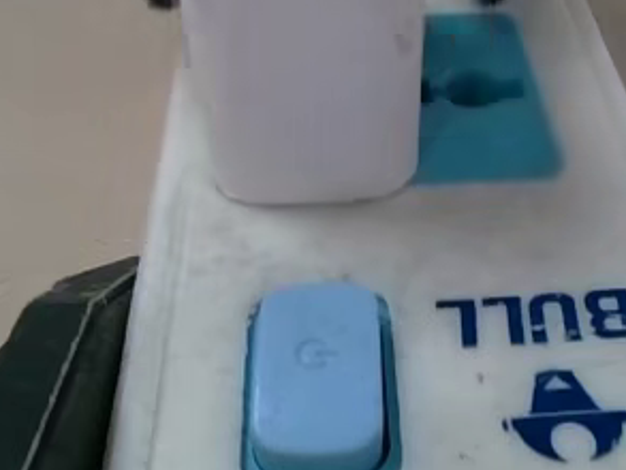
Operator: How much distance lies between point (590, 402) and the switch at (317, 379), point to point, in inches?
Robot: I get 0.9 in.
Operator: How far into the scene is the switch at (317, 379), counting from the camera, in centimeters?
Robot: About 7.2 cm.
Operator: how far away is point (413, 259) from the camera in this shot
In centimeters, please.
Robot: Roughly 8.4 cm from the viewpoint.
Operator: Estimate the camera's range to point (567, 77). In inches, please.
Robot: It's 4.0 in away.
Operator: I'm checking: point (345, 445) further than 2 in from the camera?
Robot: yes
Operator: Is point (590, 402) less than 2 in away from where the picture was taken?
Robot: no
